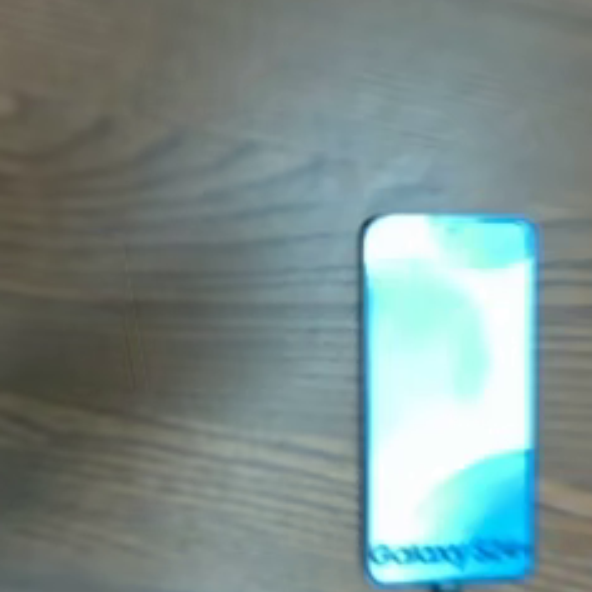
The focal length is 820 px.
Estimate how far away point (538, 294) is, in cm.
36.6
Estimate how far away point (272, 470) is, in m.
0.350
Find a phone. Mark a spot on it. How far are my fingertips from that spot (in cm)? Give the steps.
Where the fingertips would meet: at (277, 488), depth ≈ 9.5 cm
Phone: at (447, 262), depth ≈ 35.3 cm
Forward = object depth − fingertip depth = 35.3 − 9.5 = 25.8 cm
Right of the fingertips ≈ 7.1 cm
Down from the fingertips ≈ -0.7 cm
Straight-line distance = √(forward² + right² + down²) = √(25.8² + 7.1² + (-0.7)²) = 26.8 cm
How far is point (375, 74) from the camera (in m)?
0.360
